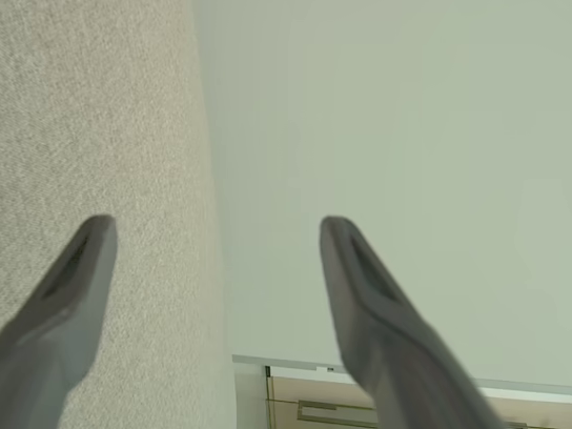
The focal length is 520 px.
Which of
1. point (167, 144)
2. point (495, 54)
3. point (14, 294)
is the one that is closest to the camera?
point (14, 294)

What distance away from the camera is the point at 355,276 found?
0.09 meters

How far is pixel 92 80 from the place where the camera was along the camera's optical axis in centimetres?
19.3

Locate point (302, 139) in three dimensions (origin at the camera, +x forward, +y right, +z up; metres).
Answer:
(0.759, 0.022, 0.110)

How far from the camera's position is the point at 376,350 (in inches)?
3.04

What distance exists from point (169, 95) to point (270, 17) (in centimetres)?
42.6

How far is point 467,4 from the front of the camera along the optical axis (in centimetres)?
64.0

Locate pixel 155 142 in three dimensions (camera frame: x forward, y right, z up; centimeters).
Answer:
(26.6, -6.9, 3.9)

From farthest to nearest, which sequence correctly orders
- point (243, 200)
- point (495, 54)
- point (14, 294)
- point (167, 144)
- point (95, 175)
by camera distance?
1. point (243, 200)
2. point (495, 54)
3. point (167, 144)
4. point (95, 175)
5. point (14, 294)

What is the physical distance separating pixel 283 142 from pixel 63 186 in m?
0.60

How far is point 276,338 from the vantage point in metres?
1.00

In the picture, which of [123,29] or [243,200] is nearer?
[123,29]

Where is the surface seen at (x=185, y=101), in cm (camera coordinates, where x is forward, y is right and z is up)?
(32.9, -6.5, 7.4)

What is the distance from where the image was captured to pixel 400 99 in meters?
0.71

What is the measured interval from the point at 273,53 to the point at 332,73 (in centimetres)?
8.3

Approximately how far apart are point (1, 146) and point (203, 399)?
1.031ft

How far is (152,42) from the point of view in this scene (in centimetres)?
25.8

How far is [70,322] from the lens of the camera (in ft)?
0.24

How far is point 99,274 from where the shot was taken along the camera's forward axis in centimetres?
8.4

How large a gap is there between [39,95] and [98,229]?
9.3cm

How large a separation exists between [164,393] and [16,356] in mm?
254

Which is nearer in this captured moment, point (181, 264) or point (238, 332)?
point (181, 264)

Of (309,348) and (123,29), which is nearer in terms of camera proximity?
(123,29)
